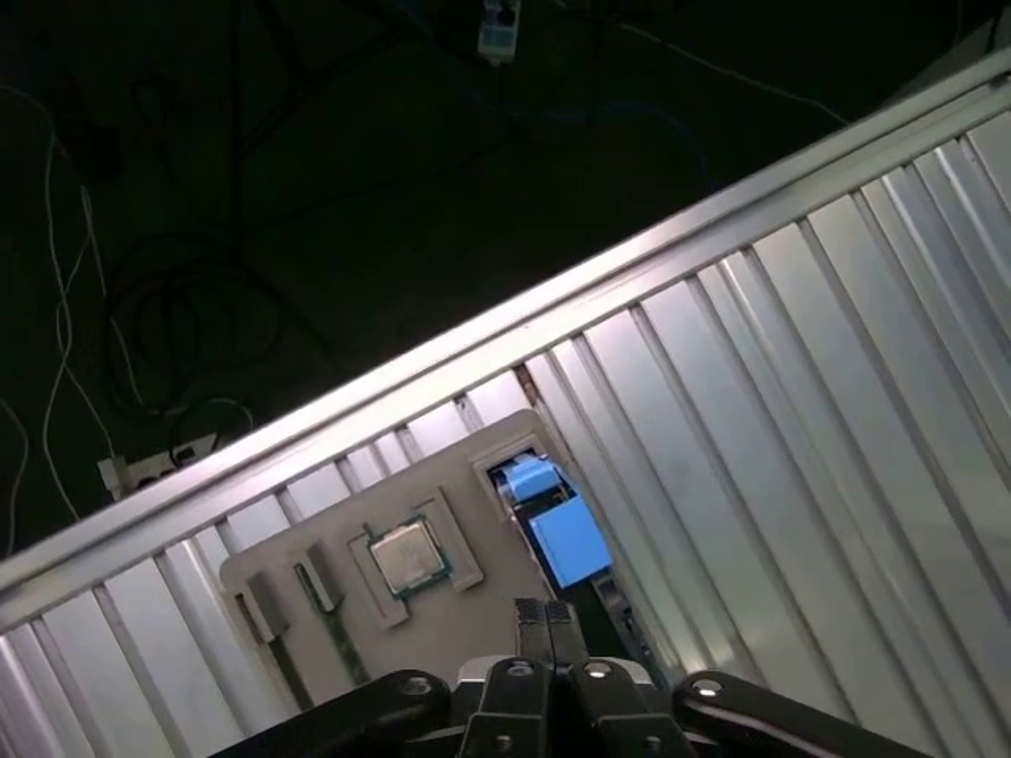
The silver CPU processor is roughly 0.03 m across.
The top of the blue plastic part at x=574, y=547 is 0.16 m above the table.
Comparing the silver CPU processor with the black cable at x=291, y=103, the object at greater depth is the black cable.
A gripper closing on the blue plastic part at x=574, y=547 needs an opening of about 0.02 m.
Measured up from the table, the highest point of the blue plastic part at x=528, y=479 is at 0.16 m.
